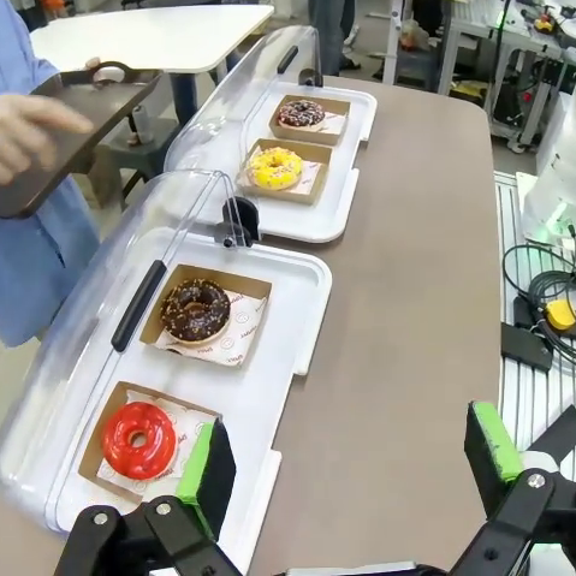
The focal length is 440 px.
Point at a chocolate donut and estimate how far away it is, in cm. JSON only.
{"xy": [196, 308], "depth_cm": 56.3}
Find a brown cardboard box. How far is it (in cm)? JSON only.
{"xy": [332, 106], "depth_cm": 85.2}
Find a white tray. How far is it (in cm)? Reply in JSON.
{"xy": [250, 392], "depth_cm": 52.1}
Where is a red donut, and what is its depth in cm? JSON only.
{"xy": [140, 420], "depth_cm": 46.7}
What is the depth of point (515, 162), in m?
2.185
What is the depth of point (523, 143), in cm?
221.3
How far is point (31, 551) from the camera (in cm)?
38.6
